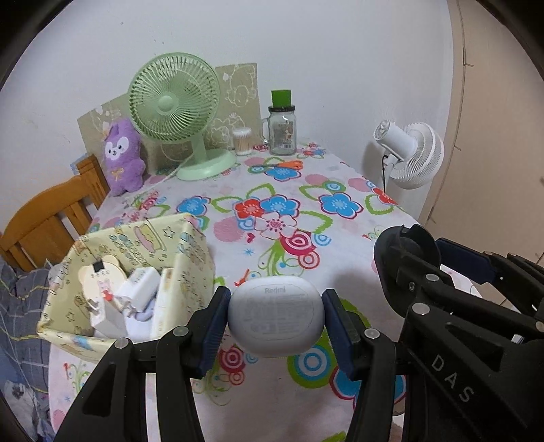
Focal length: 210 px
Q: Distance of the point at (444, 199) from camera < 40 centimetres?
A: no
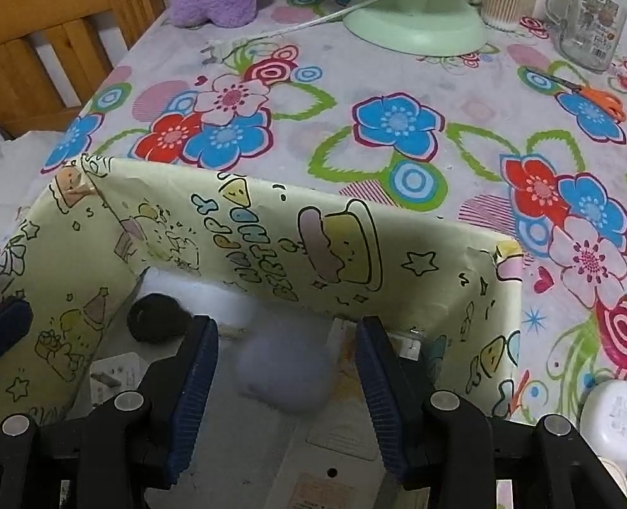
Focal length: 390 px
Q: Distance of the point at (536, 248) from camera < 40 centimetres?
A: yes
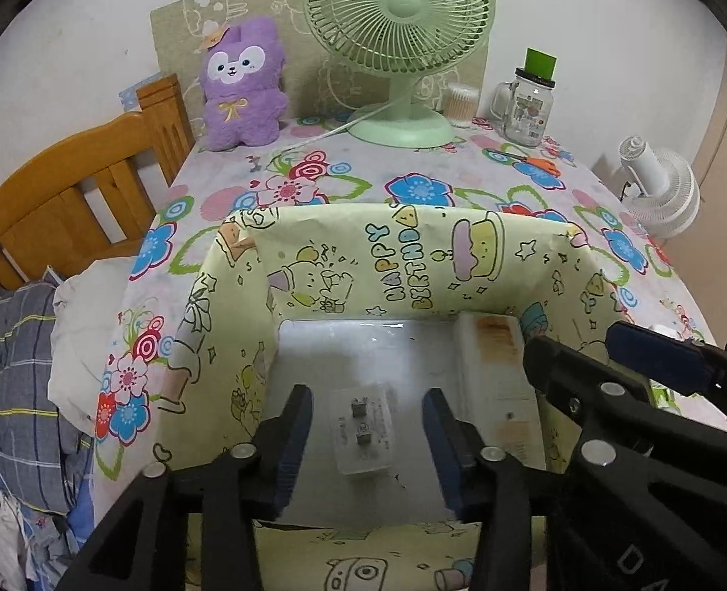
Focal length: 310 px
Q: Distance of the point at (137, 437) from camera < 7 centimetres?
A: no
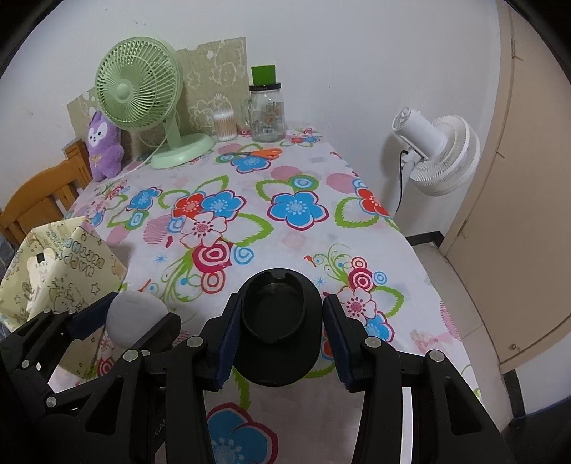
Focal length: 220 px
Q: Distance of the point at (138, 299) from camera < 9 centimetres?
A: no
